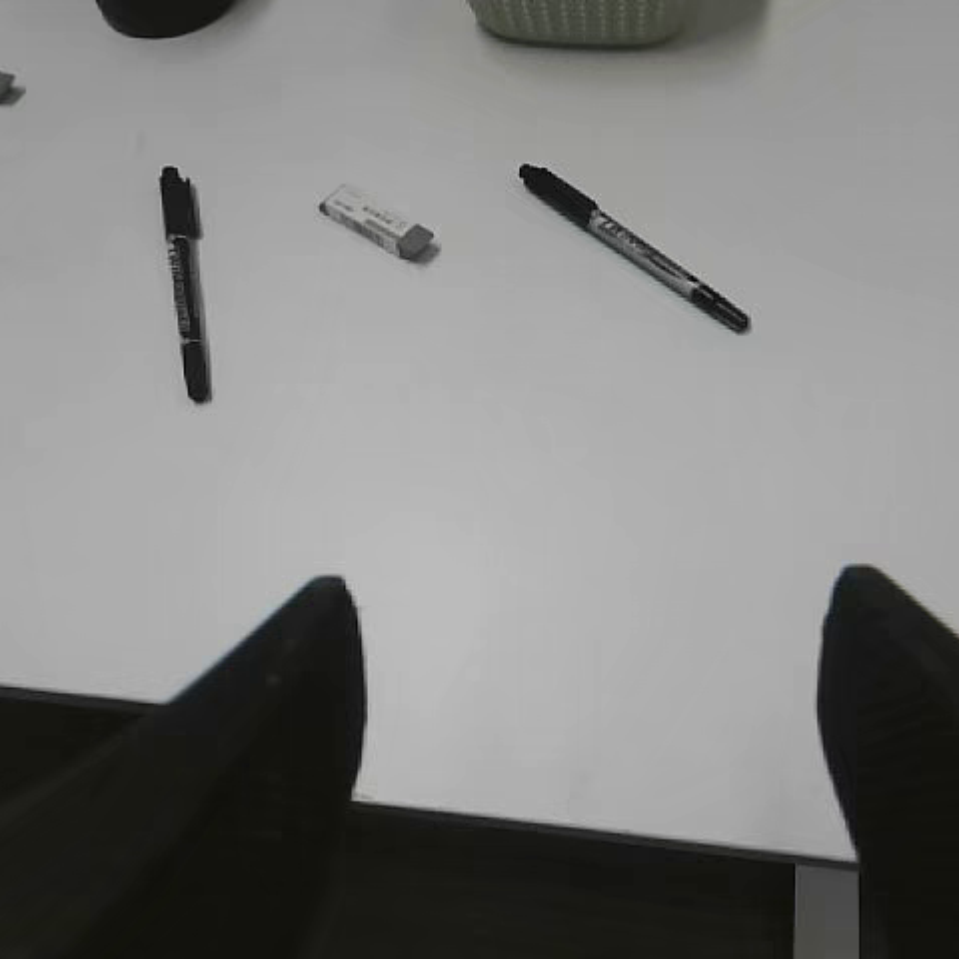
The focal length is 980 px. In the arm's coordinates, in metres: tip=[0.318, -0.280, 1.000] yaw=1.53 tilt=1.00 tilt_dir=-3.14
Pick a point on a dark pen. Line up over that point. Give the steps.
Dark pen: pixel (176, 190)
Going straight down, the gripper lands at: (637, 909)
Error right in the image ≈ -0.206 m
Error up in the image ≈ 0.314 m
Image right, in the arm's axes = (cos(yaw), sin(yaw)) = (cos(1.53), sin(1.53)) = (0.041, 0.999)
Image up, in the arm's axes = (-sin(yaw), cos(yaw)) = (-0.999, 0.041)
Move = error right · image right + error up · image up = -0.206 · (0.041, 0.999) + 0.314 · (-0.999, 0.041) = (-0.322, -0.193) m
Goal = tip + move = (0.318, -0.280) + (-0.322, -0.193) = (-0.004, -0.473) m
Distance to move = √((-0.322)² + (-0.193)²) = 0.375 m
Lined up before moving (within 0.02 m)? 0.375 ≥ 0.02, so no
